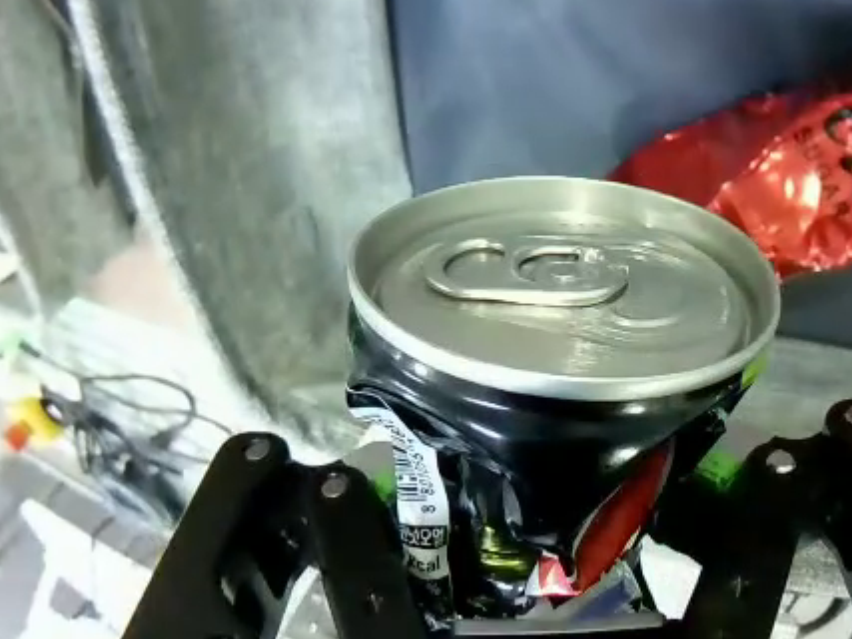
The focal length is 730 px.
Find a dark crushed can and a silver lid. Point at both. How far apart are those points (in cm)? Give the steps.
Dark crushed can: at (549, 328), depth ≈ 11.8 cm
Silver lid: at (571, 288), depth ≈ 12.9 cm
Difference across the image ≈ 0.7 cm
Depth difference = 12.9 - 11.8 = 1.1 cm
Total distance = √(difference across the image² + depth difference²) = √(0.7² + 1.1²) = 1.3 cm
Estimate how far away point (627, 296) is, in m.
0.13
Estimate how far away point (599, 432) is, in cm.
10.4
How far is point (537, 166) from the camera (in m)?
0.25
